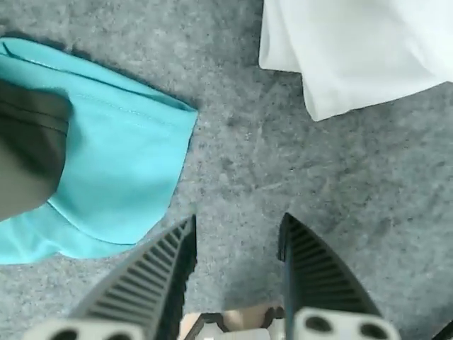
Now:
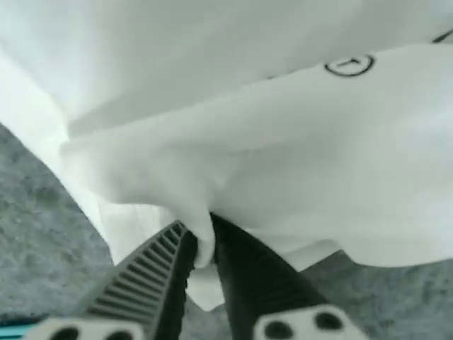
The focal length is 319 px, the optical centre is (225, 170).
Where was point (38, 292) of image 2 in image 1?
[162, 50]
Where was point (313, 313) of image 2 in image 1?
on the gripper
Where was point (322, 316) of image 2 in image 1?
on the gripper
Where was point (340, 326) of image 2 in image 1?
on the gripper
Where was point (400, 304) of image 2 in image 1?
[414, 203]
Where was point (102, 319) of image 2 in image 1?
on the gripper
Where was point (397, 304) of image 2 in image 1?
[411, 202]
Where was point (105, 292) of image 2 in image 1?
on the gripper
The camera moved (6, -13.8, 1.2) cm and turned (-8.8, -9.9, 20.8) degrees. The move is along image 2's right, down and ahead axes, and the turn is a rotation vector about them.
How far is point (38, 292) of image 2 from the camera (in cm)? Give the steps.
Match in image 1: (162, 50)
Lens distortion: small
With the camera's turn undone = (162, 50) rotated by (8.8, 9.9, -20.8) degrees = (166, 18)
Disparity in y = 18 - 292 = -274 px
Pixels from centre = 18 - 170 = -152 px
Depth = (focal length × move down - pixels from centre × move ahead) / disparity = (319 × (-13.8) - (-152) × 1.2) / (-274) = (-4402.2 - (-182.4)) / (-274) = -4219.8 / (-274) = 15.4 cm
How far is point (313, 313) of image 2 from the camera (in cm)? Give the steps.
Match in image 1: it moves with the camera, so can't triangulate
Depth by eye ≈ 8.8 cm
